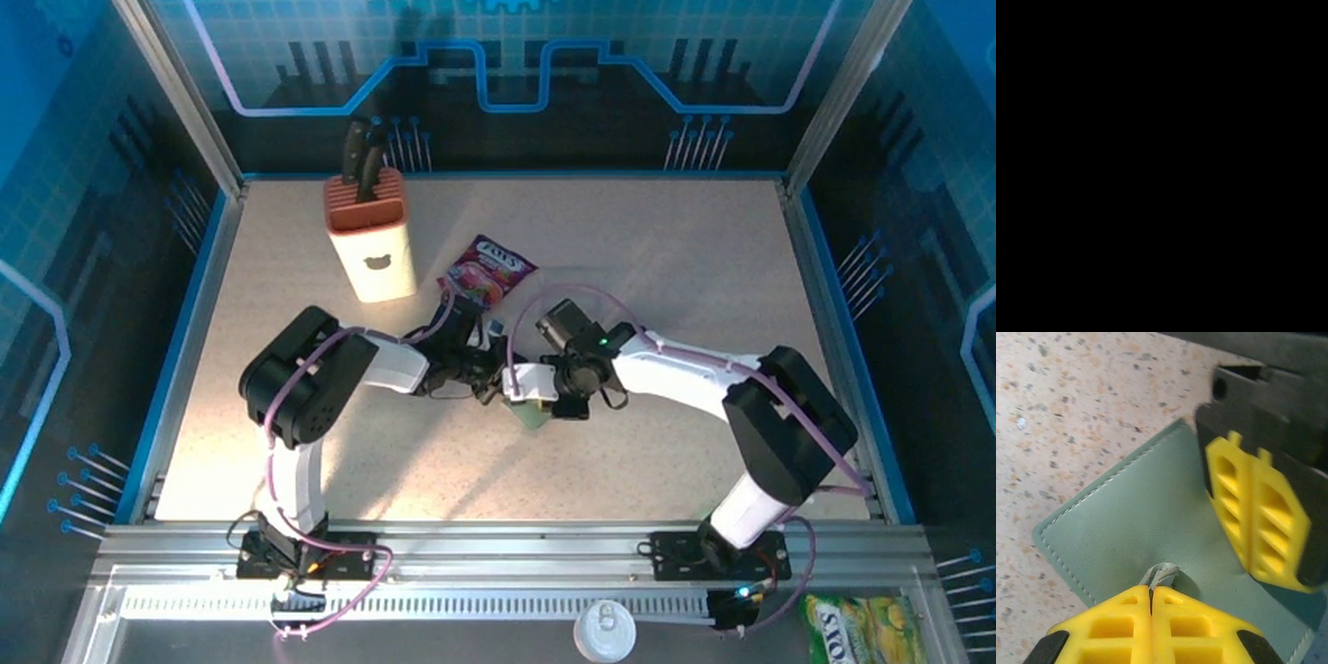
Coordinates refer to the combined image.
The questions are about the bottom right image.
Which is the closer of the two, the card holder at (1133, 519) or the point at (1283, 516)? The point at (1283, 516)
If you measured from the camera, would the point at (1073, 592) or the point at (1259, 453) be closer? The point at (1259, 453)
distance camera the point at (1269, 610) 126 millimeters
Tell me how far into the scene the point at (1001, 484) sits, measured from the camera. 106 millimeters
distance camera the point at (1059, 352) 107 millimeters
